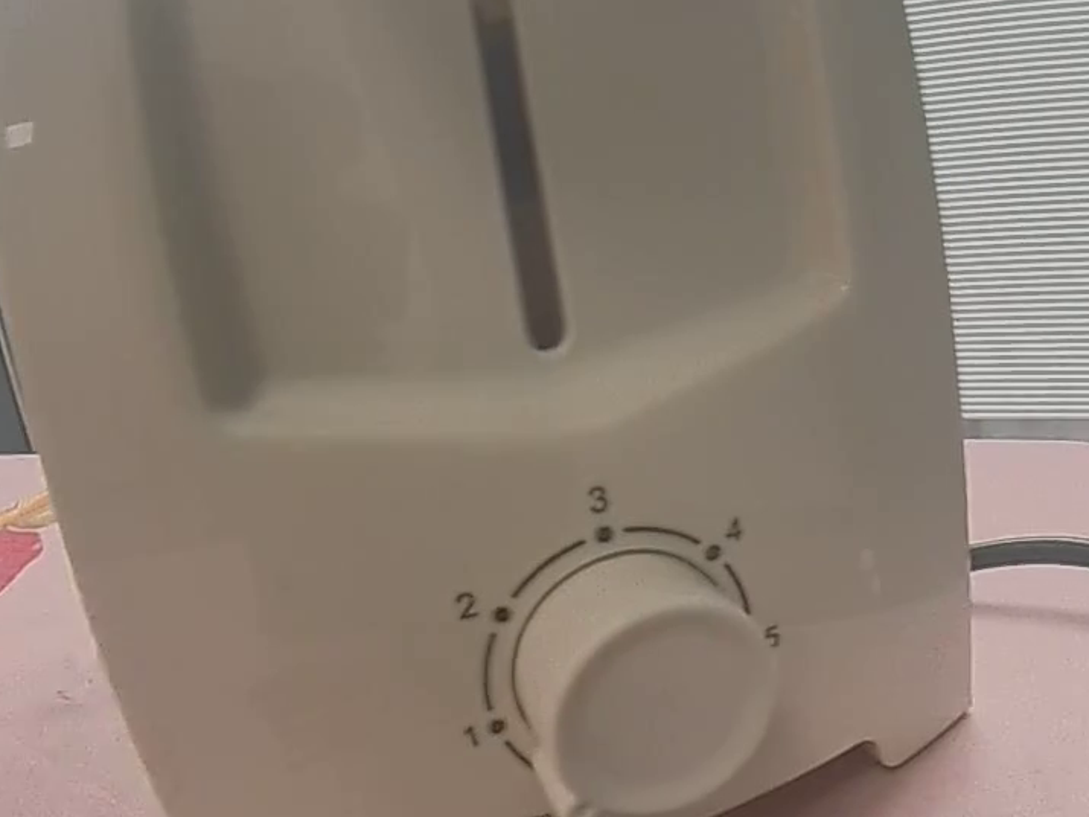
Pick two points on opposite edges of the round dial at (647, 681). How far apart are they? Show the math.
Actual size ≈ 3.2 cm
Edge pixels: (613, 553), (681, 810)
Size in the image = √((681 - 613)² + (810 - 553)²) = 266 px
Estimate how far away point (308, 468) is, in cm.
7.7
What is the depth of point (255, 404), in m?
0.07
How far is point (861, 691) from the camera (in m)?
0.12
